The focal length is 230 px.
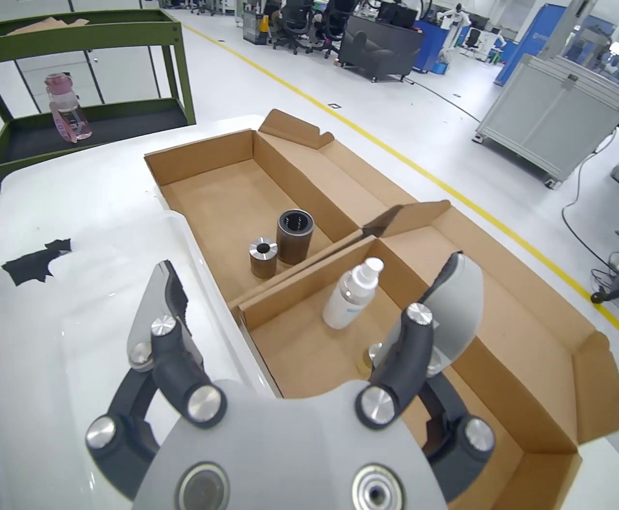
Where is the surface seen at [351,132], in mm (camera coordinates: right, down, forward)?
(425, -940, 1907)

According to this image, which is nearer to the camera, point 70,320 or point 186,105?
point 70,320

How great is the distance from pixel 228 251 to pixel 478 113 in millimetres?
3756

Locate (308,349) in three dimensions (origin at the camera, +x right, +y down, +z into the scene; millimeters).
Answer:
(10, 131, 287)

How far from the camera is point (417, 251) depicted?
0.337 m

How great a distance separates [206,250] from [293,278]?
0.163 meters

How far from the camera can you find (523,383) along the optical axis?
222 millimetres

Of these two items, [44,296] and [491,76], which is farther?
[491,76]

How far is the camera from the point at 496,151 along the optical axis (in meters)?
2.130

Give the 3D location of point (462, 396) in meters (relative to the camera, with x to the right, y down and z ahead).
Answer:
(0.203, 0.189, 0.269)

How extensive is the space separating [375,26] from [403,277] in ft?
11.564

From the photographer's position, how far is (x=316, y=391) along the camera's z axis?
0.260 meters

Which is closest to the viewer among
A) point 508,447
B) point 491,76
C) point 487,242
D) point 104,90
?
point 508,447

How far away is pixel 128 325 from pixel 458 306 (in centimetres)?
34.7

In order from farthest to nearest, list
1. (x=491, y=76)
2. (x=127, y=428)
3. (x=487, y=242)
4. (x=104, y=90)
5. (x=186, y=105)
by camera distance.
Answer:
1. (x=491, y=76)
2. (x=104, y=90)
3. (x=186, y=105)
4. (x=487, y=242)
5. (x=127, y=428)

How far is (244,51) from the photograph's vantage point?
2.900m

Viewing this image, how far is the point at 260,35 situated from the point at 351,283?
426.6 centimetres

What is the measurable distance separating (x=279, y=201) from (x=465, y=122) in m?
3.063

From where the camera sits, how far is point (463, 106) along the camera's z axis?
2.796 meters

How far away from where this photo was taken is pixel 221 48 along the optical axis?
2.888m

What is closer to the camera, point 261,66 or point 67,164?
point 67,164

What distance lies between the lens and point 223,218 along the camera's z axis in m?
0.399

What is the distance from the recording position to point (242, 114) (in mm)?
1828
